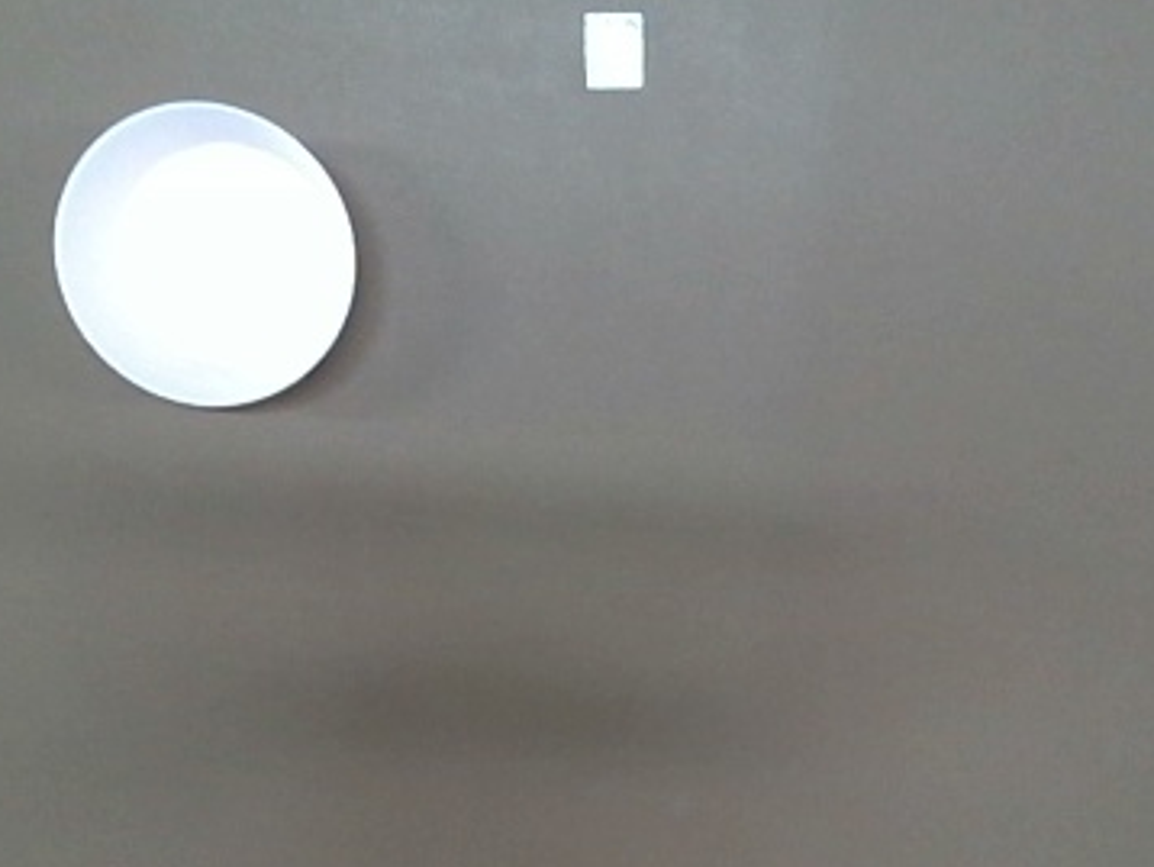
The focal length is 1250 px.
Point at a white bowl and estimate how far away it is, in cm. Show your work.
Pixel: (201, 224)
Endpoints: (204, 104), (204, 404)
Apparent size = 404 - 104 = 300 px
True size ≈ 12.4 cm
Depth = focal length * true size / apparent size = 1250 * 12.4 / 300 = 51.7 cm
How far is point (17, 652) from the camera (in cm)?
58.8
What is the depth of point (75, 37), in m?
0.523
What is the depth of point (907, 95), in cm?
53.9
